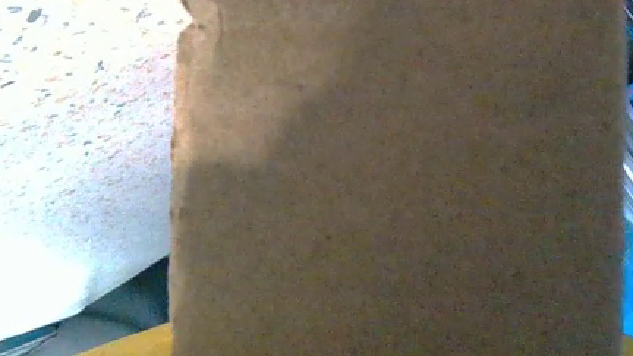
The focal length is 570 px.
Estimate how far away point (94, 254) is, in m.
0.408
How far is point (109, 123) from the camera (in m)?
0.212
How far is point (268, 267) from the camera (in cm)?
5.1
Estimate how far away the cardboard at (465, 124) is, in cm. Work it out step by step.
Actual size ≈ 4.0 cm
Edge pixels: (178, 124), (623, 124)
Size in pixels = 623 - 178 = 445 px
Depth = focal length * actual size / size in pixels = 570 * 4.0 / 445 = 5.1 cm
